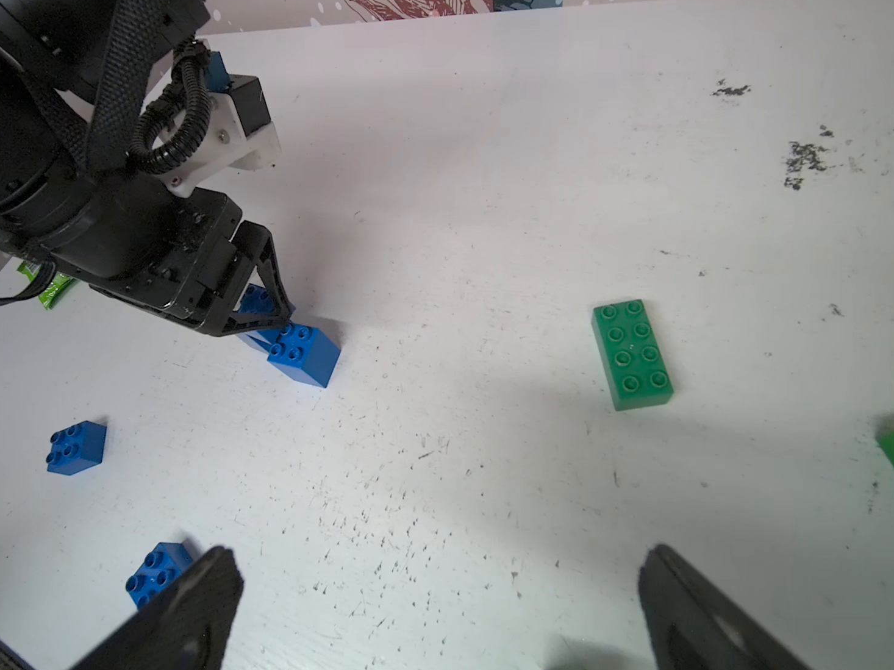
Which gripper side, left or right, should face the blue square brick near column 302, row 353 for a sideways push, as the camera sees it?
Left.
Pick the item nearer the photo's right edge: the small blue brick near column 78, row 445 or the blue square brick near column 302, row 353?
The blue square brick.
